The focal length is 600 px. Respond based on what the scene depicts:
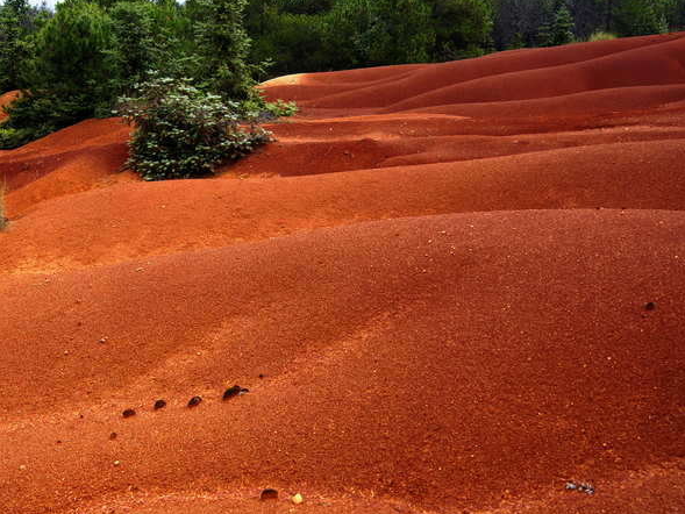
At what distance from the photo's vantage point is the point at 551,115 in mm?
16673

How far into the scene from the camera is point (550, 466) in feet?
10.4

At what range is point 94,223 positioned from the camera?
796 centimetres

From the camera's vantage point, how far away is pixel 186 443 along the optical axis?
3.49 m

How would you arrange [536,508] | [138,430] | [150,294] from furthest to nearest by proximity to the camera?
[150,294]
[138,430]
[536,508]

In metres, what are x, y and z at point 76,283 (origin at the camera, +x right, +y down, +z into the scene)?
(-2.64, 0.26, 5.71)

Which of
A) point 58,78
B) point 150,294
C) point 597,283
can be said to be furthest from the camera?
point 58,78

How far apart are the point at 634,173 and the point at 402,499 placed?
20.0ft

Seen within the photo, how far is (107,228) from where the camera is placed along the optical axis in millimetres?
7849

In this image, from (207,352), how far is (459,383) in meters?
1.90

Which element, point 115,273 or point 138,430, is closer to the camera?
point 138,430

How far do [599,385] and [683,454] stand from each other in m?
0.54

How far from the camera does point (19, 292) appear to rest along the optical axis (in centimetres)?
570

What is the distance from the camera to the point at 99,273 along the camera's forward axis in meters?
5.87

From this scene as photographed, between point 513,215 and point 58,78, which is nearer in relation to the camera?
point 513,215

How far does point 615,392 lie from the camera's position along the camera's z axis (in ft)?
11.6

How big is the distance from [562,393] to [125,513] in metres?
2.48

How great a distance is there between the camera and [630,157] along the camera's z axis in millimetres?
8086

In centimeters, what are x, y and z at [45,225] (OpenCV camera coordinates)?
(-411, -44, 792)

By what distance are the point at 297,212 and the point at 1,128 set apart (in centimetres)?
1782

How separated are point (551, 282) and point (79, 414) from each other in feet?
11.4

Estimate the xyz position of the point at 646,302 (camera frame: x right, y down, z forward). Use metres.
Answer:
(1.95, 0.29, 4.13)

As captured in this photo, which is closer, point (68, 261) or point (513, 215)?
point (513, 215)
